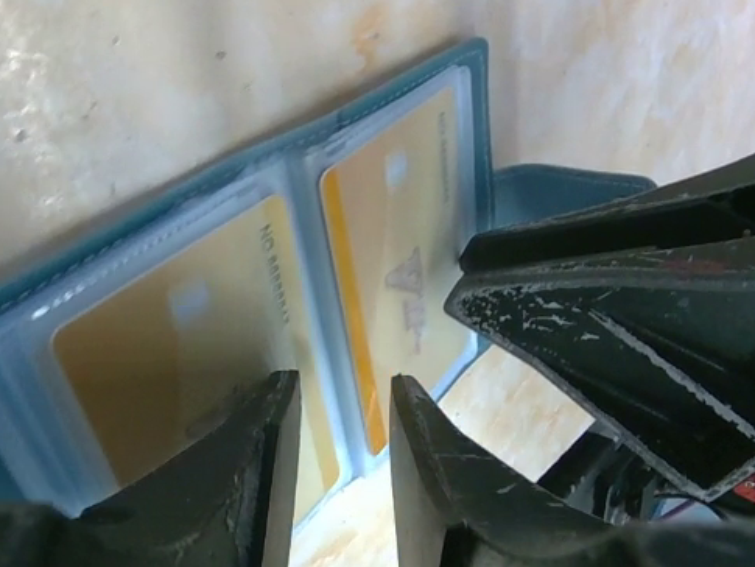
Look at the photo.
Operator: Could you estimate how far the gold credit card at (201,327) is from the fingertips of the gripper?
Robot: 3.7 centimetres
